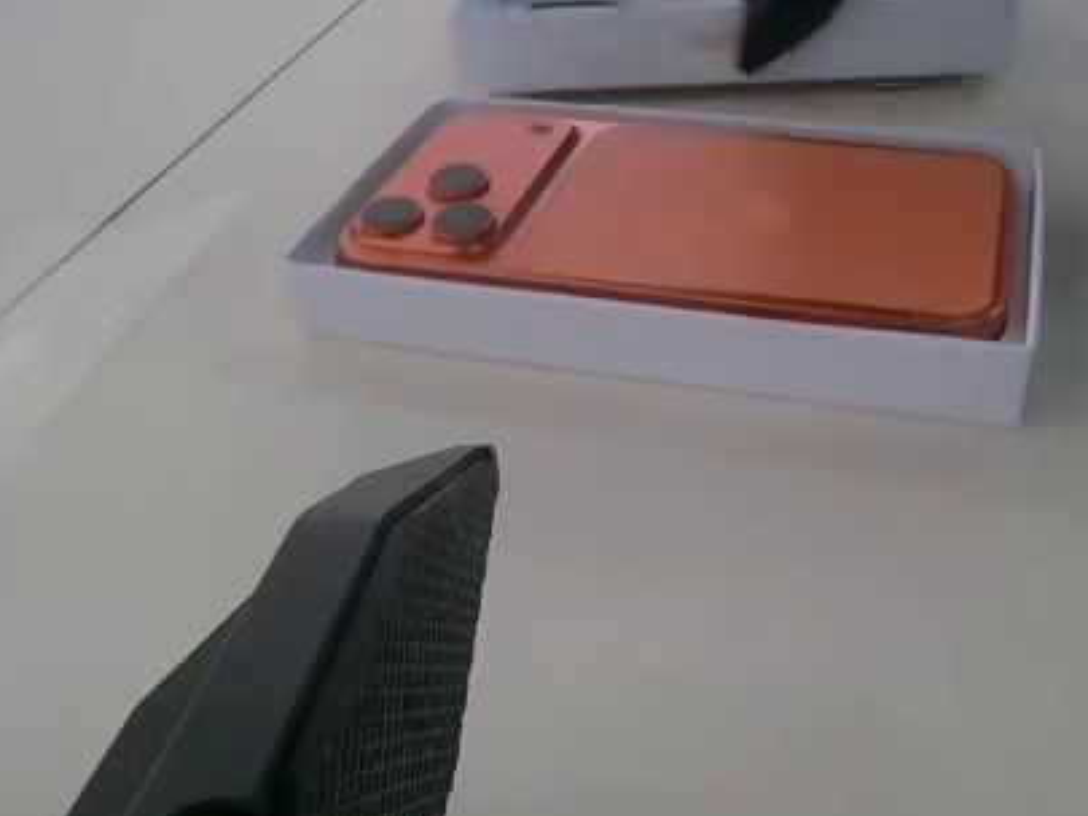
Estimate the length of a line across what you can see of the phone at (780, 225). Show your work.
Real span ≈ 15.7 cm
Endpoints: (382, 185), (1010, 249)
Span in pixels = √((1010 − 382)² + (249 − 185)²) = 631 px
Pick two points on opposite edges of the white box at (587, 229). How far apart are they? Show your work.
Real span ≈ 17.4 cm
Endpoints: (339, 198), (1040, 286)
Span in pixels = √((1040 − 339)² + (286 − 198)²) = 707 px
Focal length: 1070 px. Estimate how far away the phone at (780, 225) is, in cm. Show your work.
Distance from the camera = focal length × real span / span in pixels = 1070 × 15.7 / 631 = 26.6 cm
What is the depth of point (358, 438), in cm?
24.0
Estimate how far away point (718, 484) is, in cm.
22.3
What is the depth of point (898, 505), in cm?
21.5
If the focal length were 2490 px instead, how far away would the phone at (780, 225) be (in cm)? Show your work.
Distance from the camera = focal length × real span / span in pixels = 2490 × 15.7 / 631 = 62.0 cm
